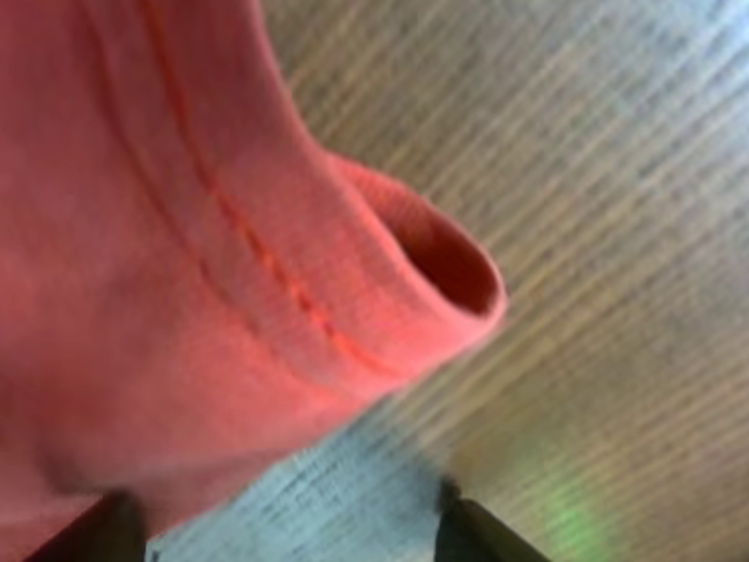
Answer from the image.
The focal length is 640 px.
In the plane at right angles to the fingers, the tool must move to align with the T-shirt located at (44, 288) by 3 cm left and 4 cm up.
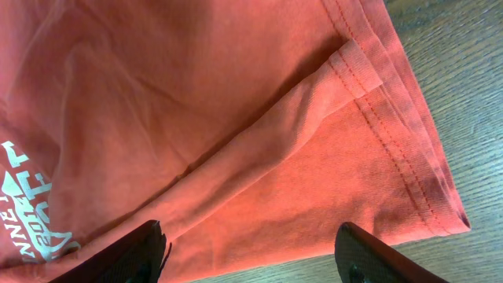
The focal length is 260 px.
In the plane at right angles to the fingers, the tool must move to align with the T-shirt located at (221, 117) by 2 cm left and 1 cm up.
